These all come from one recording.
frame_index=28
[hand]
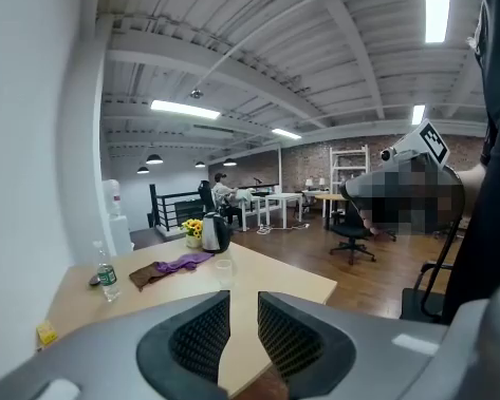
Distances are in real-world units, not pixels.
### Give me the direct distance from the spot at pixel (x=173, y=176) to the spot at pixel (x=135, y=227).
I get 7.4 feet.

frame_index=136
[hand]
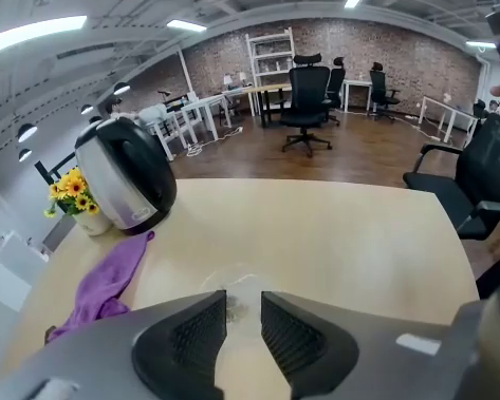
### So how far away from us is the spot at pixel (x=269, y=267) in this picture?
About 0.6 feet.

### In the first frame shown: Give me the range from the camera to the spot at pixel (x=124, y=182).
The depth is 14.5 feet.

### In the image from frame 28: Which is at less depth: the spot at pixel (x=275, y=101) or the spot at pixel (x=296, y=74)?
The spot at pixel (x=296, y=74) is closer to the camera.

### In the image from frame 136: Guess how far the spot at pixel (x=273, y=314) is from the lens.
Looks like 0.3 feet.

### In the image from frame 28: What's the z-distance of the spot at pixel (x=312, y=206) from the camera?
16.3 feet or so.

